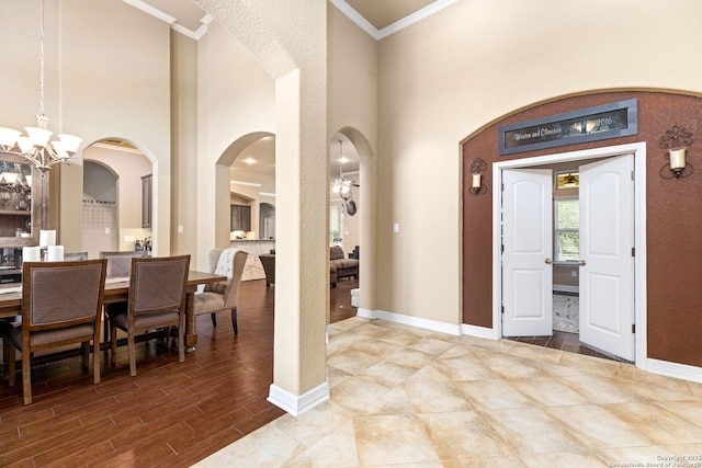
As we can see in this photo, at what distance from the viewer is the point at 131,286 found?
271 centimetres

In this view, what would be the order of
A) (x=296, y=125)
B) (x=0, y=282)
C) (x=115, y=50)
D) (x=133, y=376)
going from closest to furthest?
(x=296, y=125) → (x=133, y=376) → (x=0, y=282) → (x=115, y=50)

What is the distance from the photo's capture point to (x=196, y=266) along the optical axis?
5.62 metres

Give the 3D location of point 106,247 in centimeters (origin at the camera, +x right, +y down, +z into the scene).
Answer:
(-572, 31, 742)

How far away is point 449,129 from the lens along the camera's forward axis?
4.07 meters

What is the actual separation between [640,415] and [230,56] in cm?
641

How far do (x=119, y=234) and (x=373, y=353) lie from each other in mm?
7116

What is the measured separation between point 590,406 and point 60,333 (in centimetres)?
399

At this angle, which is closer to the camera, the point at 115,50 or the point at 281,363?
the point at 281,363

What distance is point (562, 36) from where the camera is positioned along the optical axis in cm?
327

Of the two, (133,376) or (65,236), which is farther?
(65,236)

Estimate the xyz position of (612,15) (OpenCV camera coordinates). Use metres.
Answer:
(2.49, -2.08, 3.01)

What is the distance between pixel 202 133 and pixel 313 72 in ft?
13.6

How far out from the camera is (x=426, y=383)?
267cm

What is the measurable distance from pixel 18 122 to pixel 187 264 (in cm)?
320

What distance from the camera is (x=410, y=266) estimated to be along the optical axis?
445cm

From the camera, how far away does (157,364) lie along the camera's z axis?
2.98 metres

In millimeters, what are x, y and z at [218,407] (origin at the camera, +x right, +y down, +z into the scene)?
(-949, 1245, 2273)

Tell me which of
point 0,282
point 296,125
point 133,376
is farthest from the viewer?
point 0,282

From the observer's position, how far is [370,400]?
238 centimetres

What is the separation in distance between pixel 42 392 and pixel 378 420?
256 cm

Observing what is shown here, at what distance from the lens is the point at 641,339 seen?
2.96 meters
